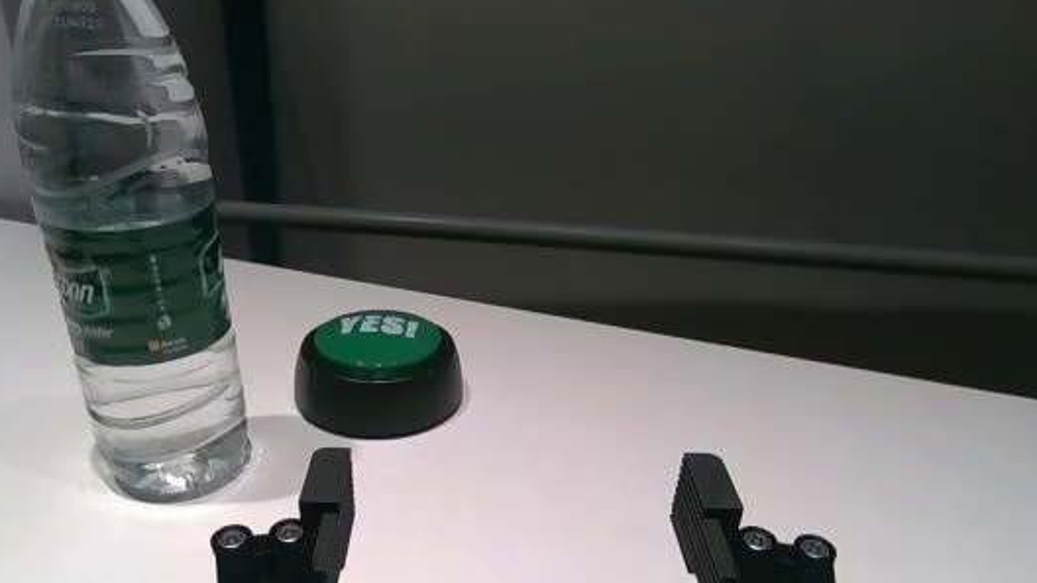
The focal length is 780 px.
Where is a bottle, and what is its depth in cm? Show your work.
Position in the image: (109, 118)
Endpoints: (34, 210), (210, 179)
Span in pixels = sqrt((210 - 34)**2 + (210 - 179)**2) = 179 px
True span ~ 6.1 cm
Distance = focal length * true span / span in pixels = 780 * 6.1 / 179 = 26.6 cm
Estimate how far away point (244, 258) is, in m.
1.069
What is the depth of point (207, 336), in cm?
30.5
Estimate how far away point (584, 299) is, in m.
0.978
